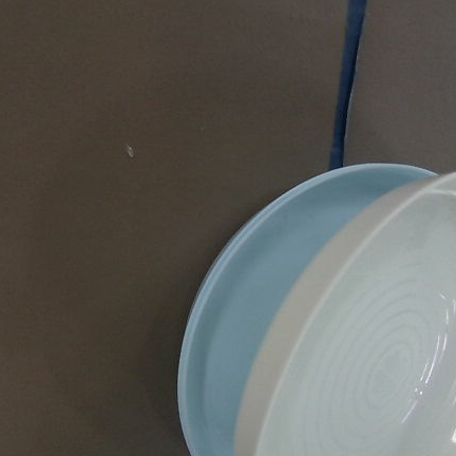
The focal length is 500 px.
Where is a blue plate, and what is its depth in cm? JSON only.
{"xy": [247, 284], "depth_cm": 22.4}
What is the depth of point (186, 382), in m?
0.215
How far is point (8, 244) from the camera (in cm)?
19.2
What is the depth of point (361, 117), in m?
0.239
